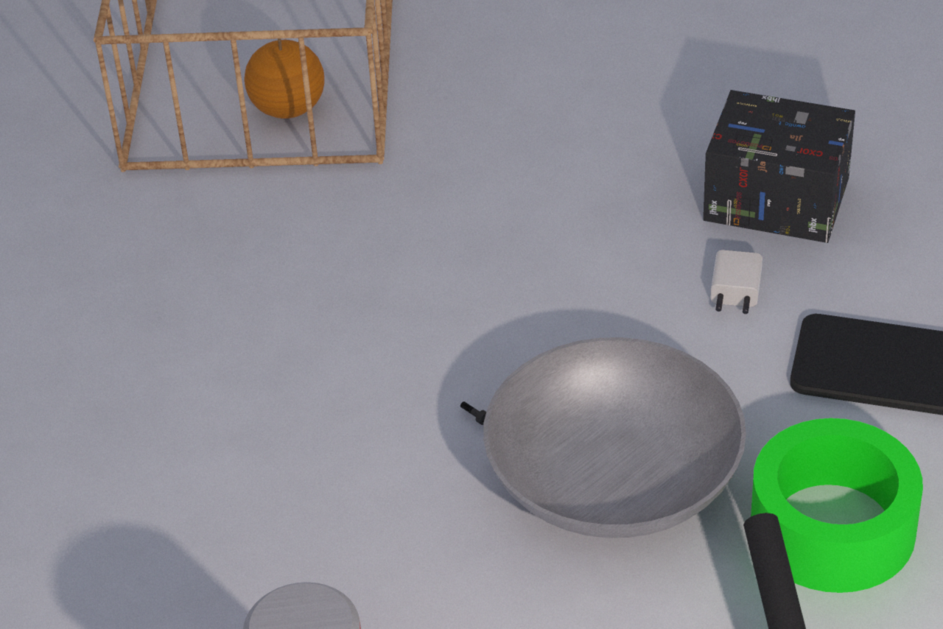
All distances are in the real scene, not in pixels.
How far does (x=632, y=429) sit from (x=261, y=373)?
0.266 meters

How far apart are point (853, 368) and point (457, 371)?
10.77 inches

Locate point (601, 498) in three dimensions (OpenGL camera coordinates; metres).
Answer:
(0.085, -0.121, -1.460)

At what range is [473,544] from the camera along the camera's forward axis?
144.2cm

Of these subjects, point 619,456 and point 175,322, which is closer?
point 619,456

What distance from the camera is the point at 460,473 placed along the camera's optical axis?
4.879 feet

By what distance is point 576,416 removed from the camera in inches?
59.38

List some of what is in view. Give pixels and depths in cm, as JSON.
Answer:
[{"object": "box", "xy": [778, 166], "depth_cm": 160.1}, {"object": "bolt", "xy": [474, 412], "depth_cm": 151.8}]

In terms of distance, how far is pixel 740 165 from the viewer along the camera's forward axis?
5.287ft

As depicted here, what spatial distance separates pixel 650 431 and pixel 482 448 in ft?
0.372

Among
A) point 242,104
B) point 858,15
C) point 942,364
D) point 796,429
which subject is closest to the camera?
point 796,429

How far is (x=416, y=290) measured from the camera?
5.312 ft

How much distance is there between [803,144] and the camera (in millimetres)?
1615

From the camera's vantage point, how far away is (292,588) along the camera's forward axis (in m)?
1.265

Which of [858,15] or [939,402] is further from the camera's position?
[858,15]

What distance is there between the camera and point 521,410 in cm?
149.2

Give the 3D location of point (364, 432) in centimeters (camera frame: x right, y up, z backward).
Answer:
(-7.3, -8.1, -151.8)

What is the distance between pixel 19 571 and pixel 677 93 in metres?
0.659
